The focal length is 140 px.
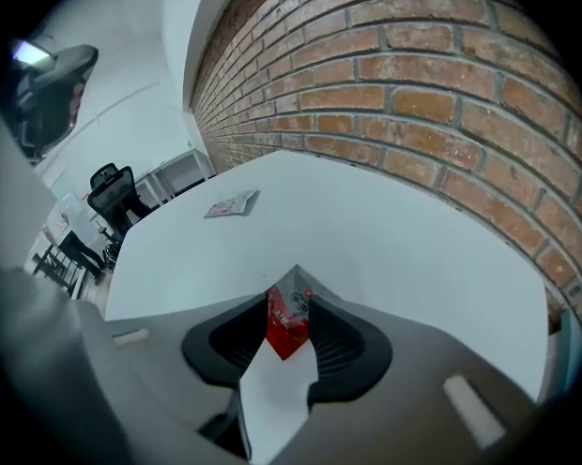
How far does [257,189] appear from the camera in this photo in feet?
0.893

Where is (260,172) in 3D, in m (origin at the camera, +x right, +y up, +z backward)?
(-0.078, 0.154, -0.337)

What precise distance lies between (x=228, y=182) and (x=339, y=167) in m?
0.271

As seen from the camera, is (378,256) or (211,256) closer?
(378,256)

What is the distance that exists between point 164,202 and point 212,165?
43.64 inches

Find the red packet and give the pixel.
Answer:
[287,323]

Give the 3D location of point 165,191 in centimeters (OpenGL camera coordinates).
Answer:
(-225.3, 72.6, -198.4)

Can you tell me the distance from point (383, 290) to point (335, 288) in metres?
0.046

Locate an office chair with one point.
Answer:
(113,194)

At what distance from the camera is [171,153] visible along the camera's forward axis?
174.1 cm

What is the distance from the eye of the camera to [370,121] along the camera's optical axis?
8.06 inches

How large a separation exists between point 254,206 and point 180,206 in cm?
21.4

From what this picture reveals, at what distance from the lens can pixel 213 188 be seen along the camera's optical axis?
12.48 inches

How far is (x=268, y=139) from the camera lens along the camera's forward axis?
50.9 cm

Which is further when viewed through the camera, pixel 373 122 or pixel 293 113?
pixel 293 113

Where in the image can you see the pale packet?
[230, 204]

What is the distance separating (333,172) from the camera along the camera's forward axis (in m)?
0.284

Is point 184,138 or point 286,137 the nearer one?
point 286,137

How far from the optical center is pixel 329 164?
0.315 m

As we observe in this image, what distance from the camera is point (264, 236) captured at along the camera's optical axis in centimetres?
18.1
